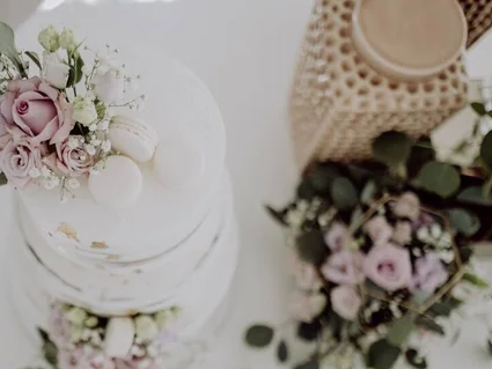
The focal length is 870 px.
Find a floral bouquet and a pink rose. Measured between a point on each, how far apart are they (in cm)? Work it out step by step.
Floral bouquet: at (377, 260), depth ≈ 86.2 cm
Pink rose: at (37, 110), depth ≈ 60.9 cm
Difference in the image plane ≈ 31.5 cm
Depth difference = 86.2 − 60.9 = 25.3 cm
Total distance = √(difference in the image plane² + depth difference²) = √(31.5² + 25.3²) = 40.4 cm
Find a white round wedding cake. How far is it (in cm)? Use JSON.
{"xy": [133, 238], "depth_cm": 68.3}
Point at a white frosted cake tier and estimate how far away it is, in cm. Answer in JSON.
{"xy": [129, 281], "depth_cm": 77.0}
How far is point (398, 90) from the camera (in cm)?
82.5
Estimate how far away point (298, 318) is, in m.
0.939
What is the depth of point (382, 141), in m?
0.876
